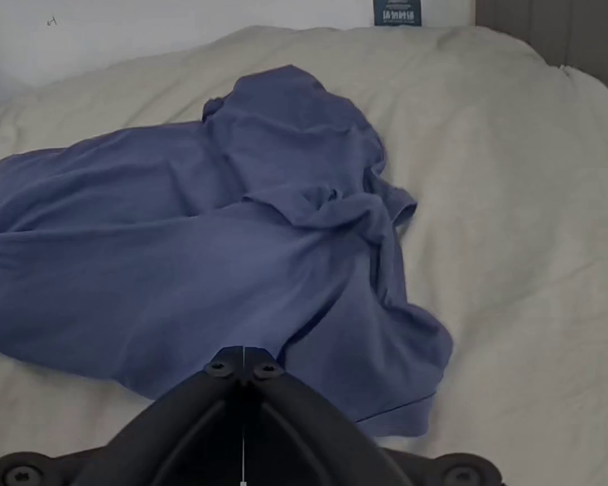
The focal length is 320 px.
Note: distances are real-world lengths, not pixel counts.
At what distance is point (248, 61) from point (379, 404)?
665 millimetres

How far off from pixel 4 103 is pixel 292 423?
1.46 metres

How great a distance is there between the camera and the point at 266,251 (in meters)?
0.19

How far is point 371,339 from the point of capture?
15.6 centimetres

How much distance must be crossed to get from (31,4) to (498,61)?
1.56m

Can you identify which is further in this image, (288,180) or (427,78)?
(427,78)

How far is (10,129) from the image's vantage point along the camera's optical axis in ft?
1.62

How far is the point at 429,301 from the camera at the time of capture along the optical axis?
19.9cm

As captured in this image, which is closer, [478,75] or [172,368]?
[172,368]

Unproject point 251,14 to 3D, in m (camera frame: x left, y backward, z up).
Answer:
(0.144, -0.867, 0.764)

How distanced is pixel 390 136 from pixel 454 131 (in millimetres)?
83

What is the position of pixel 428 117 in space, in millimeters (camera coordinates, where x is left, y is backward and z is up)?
(-157, -354, 147)

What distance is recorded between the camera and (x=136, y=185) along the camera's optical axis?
0.935 ft

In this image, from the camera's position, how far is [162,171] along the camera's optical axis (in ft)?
0.98

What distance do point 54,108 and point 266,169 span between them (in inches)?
26.68

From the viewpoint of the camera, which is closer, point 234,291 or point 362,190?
point 234,291

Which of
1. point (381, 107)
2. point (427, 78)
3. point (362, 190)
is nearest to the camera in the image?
point (362, 190)

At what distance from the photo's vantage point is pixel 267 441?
7.9cm

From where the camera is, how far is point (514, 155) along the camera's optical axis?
0.30 m

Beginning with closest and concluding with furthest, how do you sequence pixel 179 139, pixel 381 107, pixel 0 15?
pixel 179 139 → pixel 381 107 → pixel 0 15

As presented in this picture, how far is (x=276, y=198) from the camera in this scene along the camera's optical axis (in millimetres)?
212

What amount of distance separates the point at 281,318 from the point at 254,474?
0.09 meters

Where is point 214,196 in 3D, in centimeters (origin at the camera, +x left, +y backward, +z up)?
(7.8, -26.9, 4.1)
